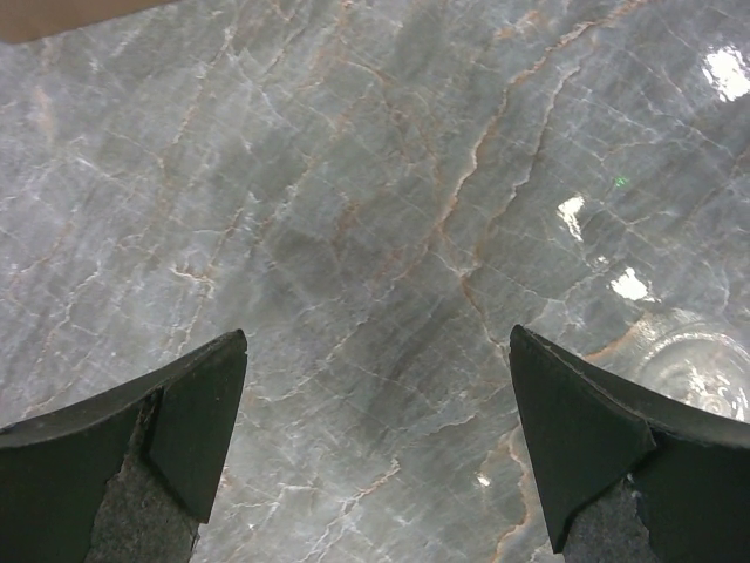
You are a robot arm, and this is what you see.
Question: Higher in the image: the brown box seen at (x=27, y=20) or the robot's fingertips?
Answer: the brown box seen at (x=27, y=20)

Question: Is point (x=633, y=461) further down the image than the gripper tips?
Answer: yes

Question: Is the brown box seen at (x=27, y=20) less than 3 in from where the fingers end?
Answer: no

